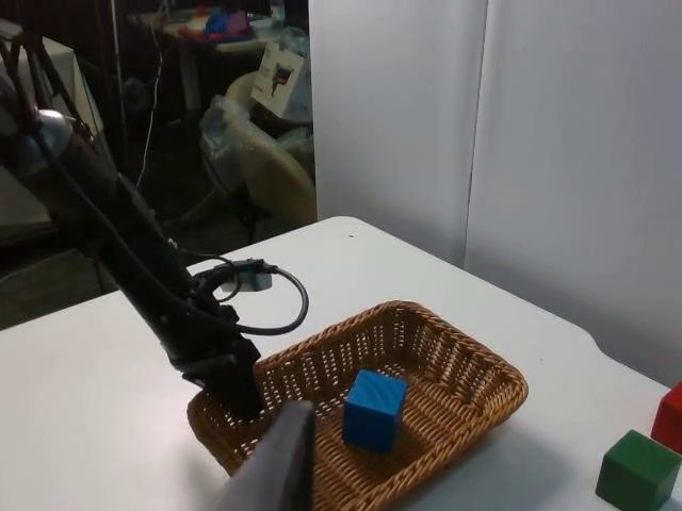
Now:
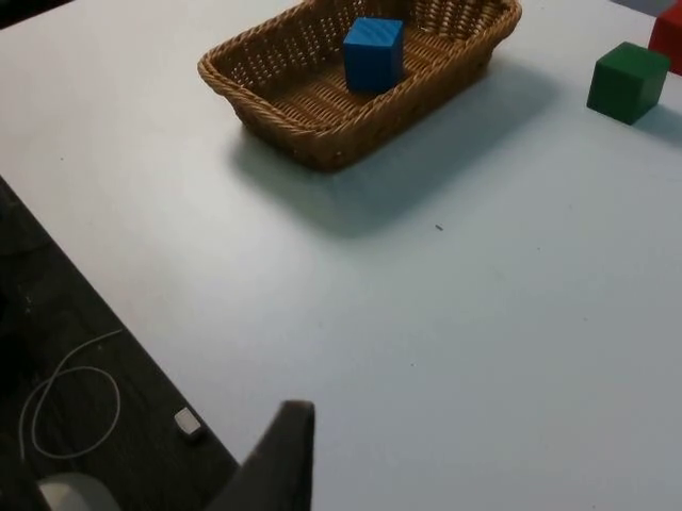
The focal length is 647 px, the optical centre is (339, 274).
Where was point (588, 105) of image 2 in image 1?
[598, 494]
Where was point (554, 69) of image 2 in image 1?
[558, 439]
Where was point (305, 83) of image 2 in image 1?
hidden
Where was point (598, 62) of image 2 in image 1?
[607, 454]
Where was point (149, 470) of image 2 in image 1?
out of view
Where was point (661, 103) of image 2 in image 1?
[672, 497]
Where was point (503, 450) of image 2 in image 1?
out of view
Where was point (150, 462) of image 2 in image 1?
out of view
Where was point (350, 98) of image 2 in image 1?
[344, 453]
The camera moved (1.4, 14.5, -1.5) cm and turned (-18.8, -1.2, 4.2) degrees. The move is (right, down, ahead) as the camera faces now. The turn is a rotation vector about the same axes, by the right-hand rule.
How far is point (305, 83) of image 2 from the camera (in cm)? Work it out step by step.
In image 1: hidden, so can't triangulate
Estimated depth: about 69.2 cm
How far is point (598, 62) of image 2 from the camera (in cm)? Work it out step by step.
In image 1: (607, 454)
Lens distortion: small
Corrected for the turn = (607, 454) rotated by (18.8, 1.2, -4.2) degrees = (619, 218)
Parallax in y = 218 - 62 = 156 px
Pixels from centre = 218 - 274 = -56 px
Depth = (focal length * move down - pixels from centre * move ahead) / parallax = (647 * 14.5 - (-56) * (-1.5)) / 156 = (9381.5 - 84) / 156 = 9297.5 / 156 = 59.6 cm
